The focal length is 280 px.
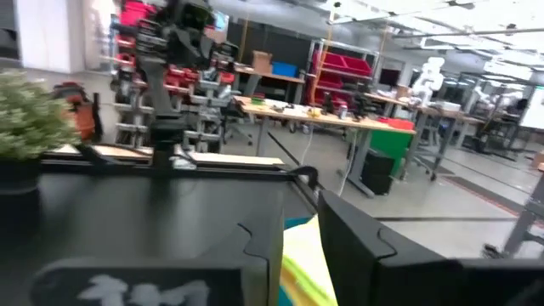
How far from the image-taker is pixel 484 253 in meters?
2.240

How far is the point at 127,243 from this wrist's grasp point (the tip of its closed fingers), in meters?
0.435

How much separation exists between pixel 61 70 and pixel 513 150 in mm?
7949

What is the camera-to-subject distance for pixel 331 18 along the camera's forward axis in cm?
489.3

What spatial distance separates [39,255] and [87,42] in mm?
5370

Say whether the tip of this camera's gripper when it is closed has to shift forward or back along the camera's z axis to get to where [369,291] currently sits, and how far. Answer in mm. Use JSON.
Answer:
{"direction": "back", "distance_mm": 47}

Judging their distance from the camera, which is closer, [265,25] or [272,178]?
[272,178]

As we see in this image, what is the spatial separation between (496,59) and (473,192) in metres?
2.968

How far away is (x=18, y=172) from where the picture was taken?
486mm

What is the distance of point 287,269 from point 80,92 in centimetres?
322.5

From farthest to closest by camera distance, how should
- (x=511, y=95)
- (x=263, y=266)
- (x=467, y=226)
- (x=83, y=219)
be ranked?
(x=511, y=95)
(x=467, y=226)
(x=83, y=219)
(x=263, y=266)

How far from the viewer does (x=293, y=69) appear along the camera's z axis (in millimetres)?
4865

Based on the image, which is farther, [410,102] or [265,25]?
[265,25]

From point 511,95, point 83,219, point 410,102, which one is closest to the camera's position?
point 83,219

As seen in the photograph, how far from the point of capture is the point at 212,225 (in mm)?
534

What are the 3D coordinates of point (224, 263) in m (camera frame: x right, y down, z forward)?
(-0.006, 0.014, 0.035)

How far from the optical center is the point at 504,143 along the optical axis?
16.717 feet

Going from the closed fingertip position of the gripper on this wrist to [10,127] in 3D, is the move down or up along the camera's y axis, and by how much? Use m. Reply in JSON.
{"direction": "up", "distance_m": 0.062}

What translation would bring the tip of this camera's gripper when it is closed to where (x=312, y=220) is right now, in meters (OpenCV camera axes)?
(0.053, 0.091, 0.352)

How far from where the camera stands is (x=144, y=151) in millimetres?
759

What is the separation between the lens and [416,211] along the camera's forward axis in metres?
2.777

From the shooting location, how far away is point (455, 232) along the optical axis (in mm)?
2497

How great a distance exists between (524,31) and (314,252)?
6417mm

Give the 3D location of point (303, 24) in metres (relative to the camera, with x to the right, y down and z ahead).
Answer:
(0.528, -2.344, 4.884)

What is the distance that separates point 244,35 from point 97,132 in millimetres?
2863

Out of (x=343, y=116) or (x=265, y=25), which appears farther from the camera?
(x=265, y=25)

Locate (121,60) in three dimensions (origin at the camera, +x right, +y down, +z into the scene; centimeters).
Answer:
(-121.2, -75.3, 216.6)
